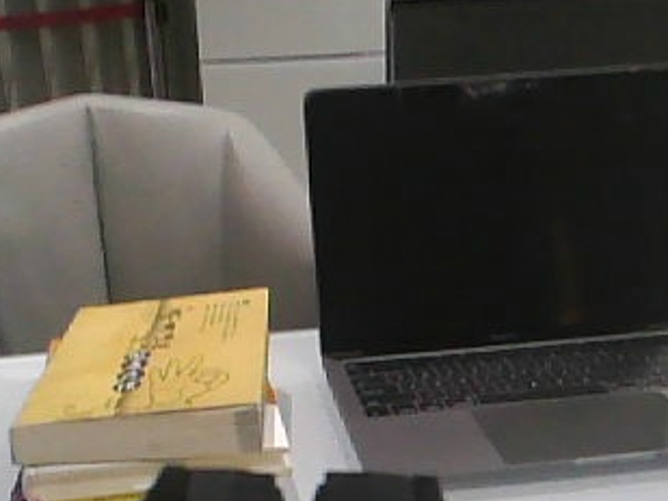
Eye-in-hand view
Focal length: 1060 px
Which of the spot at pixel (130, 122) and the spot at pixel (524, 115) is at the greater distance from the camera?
the spot at pixel (130, 122)

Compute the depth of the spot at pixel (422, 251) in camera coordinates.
82.2 cm

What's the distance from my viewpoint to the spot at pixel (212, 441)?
60.0 cm

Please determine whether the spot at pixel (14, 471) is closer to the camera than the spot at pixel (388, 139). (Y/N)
Y

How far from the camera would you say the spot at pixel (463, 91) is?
81.4 cm

